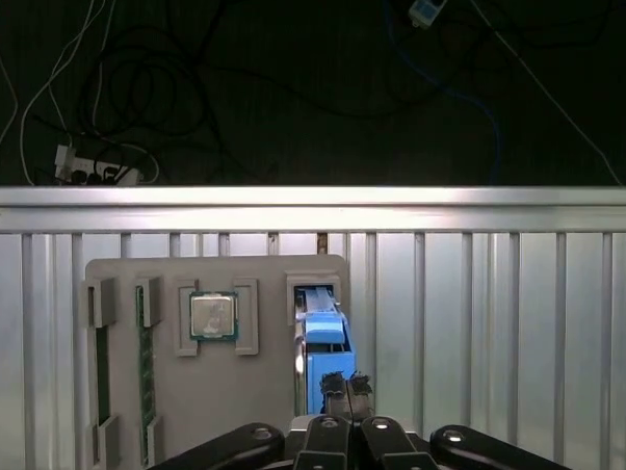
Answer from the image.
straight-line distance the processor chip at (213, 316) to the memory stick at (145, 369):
0.064 metres.
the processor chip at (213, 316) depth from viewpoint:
0.312 metres.
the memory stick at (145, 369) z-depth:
0.305 metres.
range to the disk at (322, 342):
0.184 metres.
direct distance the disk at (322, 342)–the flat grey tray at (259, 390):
0.167 metres.
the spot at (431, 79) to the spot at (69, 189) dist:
1.072 metres.
